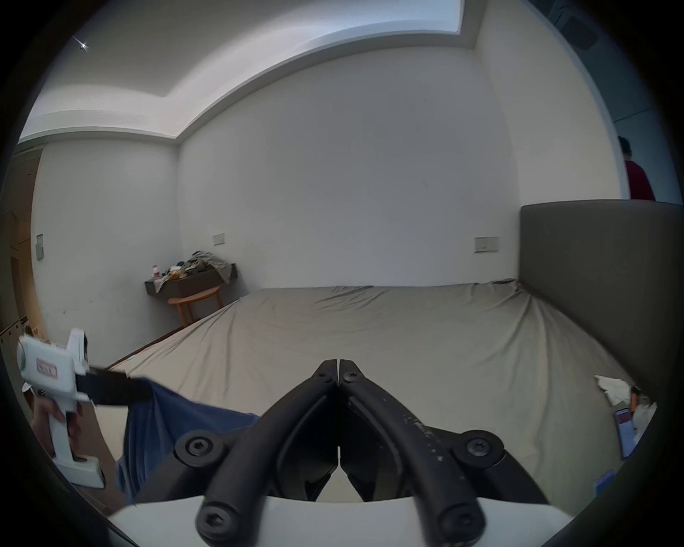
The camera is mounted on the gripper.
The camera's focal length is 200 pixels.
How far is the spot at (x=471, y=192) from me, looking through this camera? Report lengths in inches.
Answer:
The spot at (x=471, y=192) sits about 40.5 inches away.
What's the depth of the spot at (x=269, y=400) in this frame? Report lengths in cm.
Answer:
The spot at (x=269, y=400) sits about 46.0 centimeters away.
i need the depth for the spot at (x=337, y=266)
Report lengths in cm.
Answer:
About 141.7 centimeters from the camera.
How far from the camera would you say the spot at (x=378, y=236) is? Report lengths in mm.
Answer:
The camera is 1284 millimeters from the spot at (x=378, y=236).
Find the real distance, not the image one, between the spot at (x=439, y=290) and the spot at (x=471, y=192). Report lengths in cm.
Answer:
Straight line: 64.7 centimeters.
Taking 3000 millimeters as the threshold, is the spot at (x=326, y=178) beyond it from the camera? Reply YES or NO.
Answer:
NO
